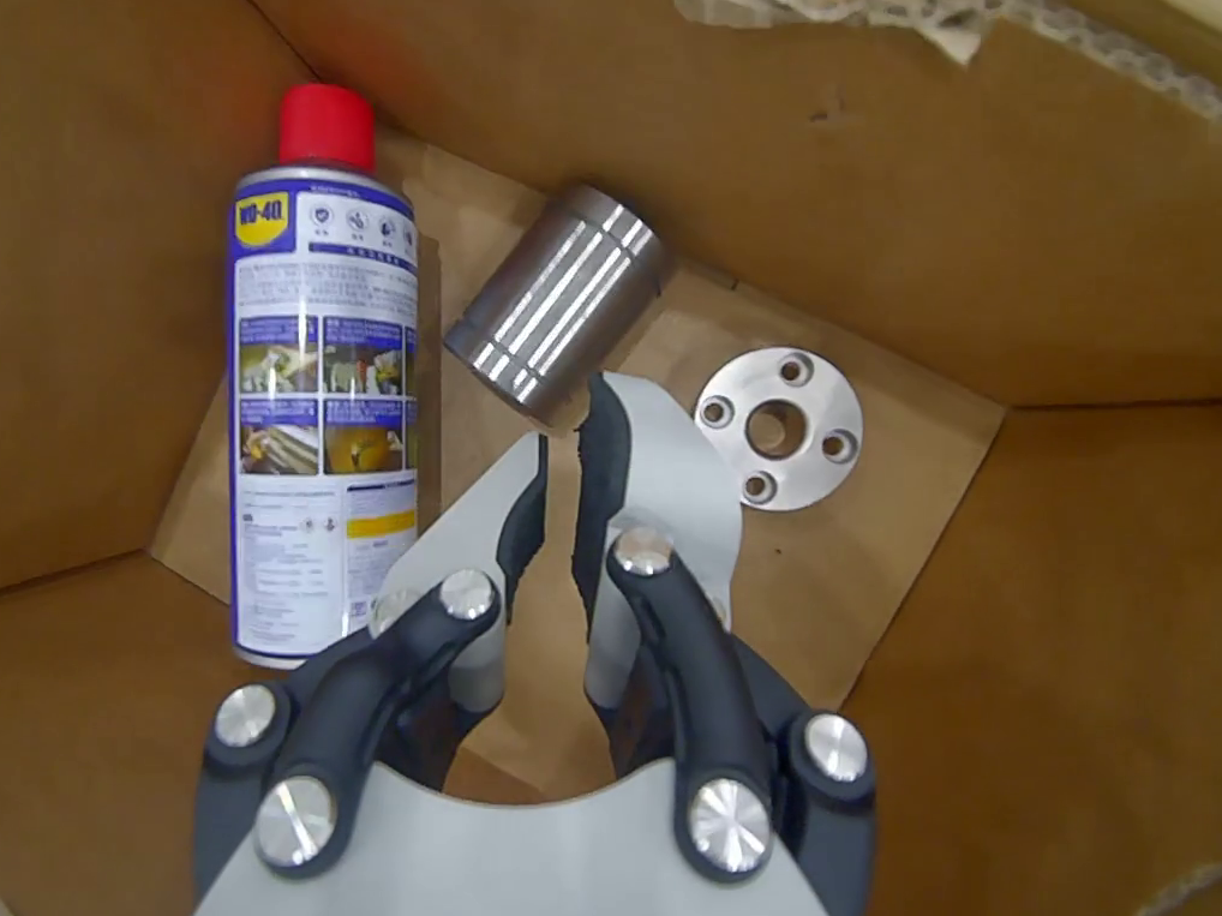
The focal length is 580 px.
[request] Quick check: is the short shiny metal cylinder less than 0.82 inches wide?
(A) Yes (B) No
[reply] B
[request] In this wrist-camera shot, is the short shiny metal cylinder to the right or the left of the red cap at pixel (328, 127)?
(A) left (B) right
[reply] B
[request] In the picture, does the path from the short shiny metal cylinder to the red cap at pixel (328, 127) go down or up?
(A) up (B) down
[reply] A
